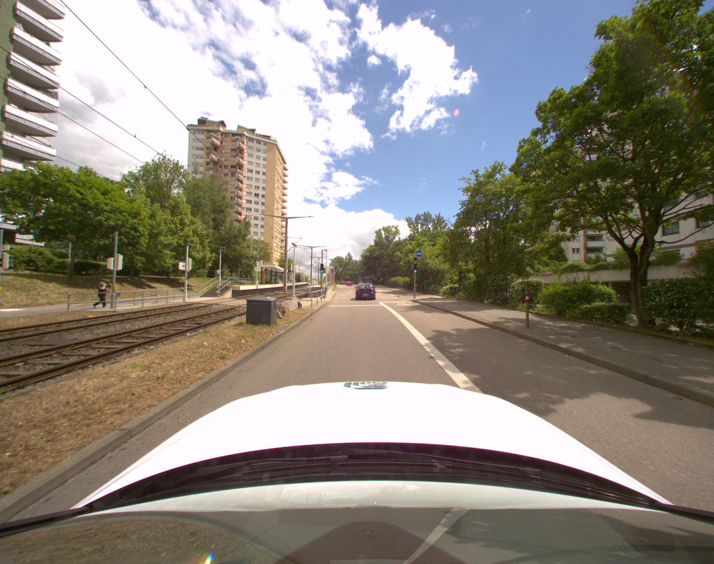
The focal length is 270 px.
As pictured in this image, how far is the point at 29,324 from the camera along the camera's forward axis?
30.7 feet

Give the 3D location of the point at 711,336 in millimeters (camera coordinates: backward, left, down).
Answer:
(-5951, -7792, 1228)

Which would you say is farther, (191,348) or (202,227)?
(202,227)

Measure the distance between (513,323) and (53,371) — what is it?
1094 centimetres

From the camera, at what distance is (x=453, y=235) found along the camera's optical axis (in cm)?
1678

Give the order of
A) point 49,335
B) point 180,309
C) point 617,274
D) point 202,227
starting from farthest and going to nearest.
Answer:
point 202,227 > point 617,274 > point 180,309 > point 49,335

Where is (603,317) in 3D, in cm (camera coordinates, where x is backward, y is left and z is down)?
(-854, -774, 116)

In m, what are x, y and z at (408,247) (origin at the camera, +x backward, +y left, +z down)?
(-36.06, -6.23, -4.43)

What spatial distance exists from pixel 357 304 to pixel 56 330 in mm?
13038

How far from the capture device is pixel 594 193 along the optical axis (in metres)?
7.20

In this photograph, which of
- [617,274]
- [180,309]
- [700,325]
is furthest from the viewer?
[617,274]

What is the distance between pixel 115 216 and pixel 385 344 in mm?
27520

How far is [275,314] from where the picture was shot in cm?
855

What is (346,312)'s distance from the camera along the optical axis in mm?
13396

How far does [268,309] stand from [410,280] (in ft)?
114

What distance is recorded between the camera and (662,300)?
20.5 ft

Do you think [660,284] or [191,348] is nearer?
[191,348]

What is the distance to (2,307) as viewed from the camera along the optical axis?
575 inches

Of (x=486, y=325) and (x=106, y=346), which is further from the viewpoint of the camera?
(x=486, y=325)

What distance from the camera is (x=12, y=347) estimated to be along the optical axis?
20.8 ft

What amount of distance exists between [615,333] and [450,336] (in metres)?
4.13

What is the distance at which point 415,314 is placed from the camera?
1244 cm

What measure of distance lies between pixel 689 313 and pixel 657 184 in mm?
3444
